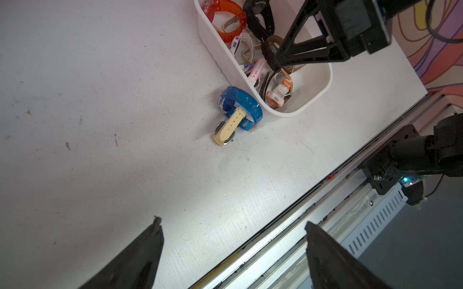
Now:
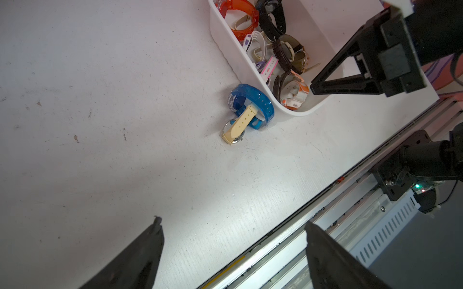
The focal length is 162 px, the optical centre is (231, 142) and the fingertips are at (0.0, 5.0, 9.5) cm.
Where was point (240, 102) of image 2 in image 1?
[231, 103]
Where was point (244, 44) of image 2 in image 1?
[232, 47]
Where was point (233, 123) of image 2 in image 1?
[222, 125]
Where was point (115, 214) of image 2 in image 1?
[110, 218]
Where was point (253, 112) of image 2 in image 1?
[242, 114]
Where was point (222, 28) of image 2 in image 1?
[209, 31]
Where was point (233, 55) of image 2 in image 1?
[221, 58]
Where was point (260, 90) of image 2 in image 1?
[247, 93]
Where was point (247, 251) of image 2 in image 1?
[240, 248]
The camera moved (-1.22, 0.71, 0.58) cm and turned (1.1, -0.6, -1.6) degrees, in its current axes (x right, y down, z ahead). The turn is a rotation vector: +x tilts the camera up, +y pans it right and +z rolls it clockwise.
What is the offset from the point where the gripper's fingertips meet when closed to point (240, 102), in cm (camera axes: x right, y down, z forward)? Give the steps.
In image 1: (231, 103)
Lens distortion: small
Without the rotation = (231, 103) rotated by (-1.1, 0.6, 1.6) degrees = (234, 106)
Disparity in x = 234 - 240 = -6 px, too small to triangulate
Depth by eye ≈ 25.1 cm
Right of the camera ≈ 1.4 cm
Down from the camera ≈ -5.8 cm
From the fingertips = (right, down, depth) - fingertips = (1.4, -5.8, 25.1) - (0.0, 5.0, 9.5) = (1.4, -10.8, 15.6) cm
If I closed now, would that point be between the fingertips? no
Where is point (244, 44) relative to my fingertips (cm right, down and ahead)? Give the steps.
In image 1: (232, 47)
Lens distortion: small
Without the rotation = (232, 47) rotated by (-1.1, 0.6, 1.6) degrees = (236, 51)
Disparity in x = 236 - 244 = -8 px, too small to triangulate
Depth by eye ≈ 26.1 cm
Right of the camera ≈ 2.1 cm
Down from the camera ≈ -14.8 cm
From the fingertips = (right, down, depth) - fingertips = (2.1, -14.8, 26.1) - (0.0, 5.0, 9.5) = (2.1, -19.8, 16.6) cm
If I closed now, would that point be between the fingertips? no
